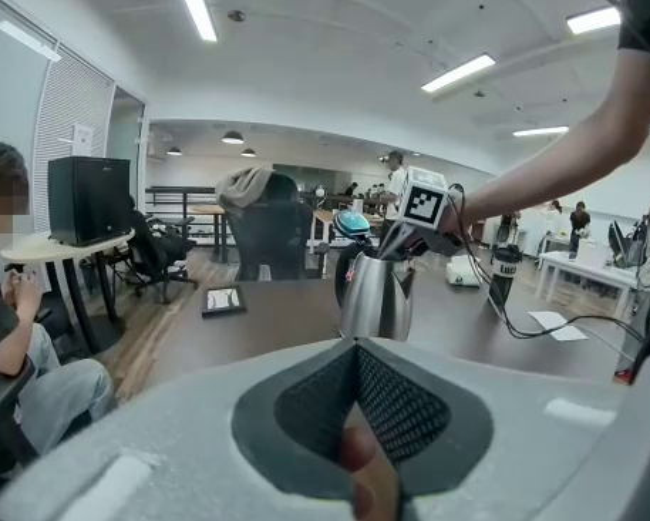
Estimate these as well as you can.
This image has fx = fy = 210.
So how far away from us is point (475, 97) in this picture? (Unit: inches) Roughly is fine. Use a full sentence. In this image, the depth of point (475, 97) is roughly 117 inches.
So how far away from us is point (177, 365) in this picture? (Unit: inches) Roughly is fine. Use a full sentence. In this image, the depth of point (177, 365) is roughly 14 inches.
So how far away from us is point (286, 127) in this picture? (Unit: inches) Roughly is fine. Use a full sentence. In this image, the depth of point (286, 127) is roughly 129 inches.
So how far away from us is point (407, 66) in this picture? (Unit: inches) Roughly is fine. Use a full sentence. In this image, the depth of point (407, 66) is roughly 106 inches.
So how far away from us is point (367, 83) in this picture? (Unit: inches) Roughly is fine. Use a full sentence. In this image, the depth of point (367, 83) is roughly 124 inches.
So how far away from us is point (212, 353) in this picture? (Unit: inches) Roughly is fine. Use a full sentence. In this image, the depth of point (212, 353) is roughly 16 inches.
